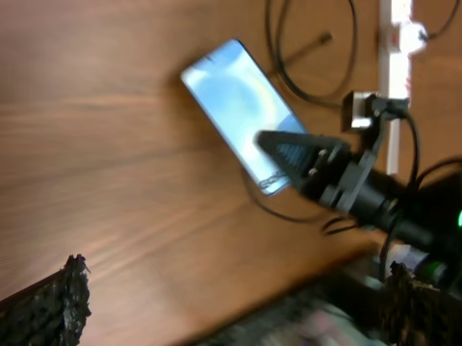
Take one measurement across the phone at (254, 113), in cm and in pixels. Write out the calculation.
Actual size ≈ 7.5 cm
Opposite edges: (223, 136), (280, 96)
Size in the image = √((280 - 223)² + (136 - 96)²) = 70 px
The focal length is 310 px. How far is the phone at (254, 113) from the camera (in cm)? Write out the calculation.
Distance from the camera = focal length · actual size / size in the image = 310 · 7.5 / 70 = 33.2 cm
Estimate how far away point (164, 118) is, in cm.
38.7
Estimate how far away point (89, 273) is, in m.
0.376
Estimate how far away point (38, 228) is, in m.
0.339
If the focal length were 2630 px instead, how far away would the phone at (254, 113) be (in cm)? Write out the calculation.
Distance from the camera = focal length · actual size / size in the image = 2630 · 7.5 / 70 = 281.8 cm
